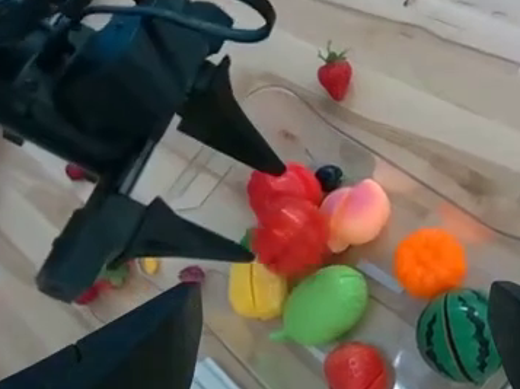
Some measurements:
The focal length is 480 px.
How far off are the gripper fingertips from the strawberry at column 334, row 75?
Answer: Distance is 350 mm.
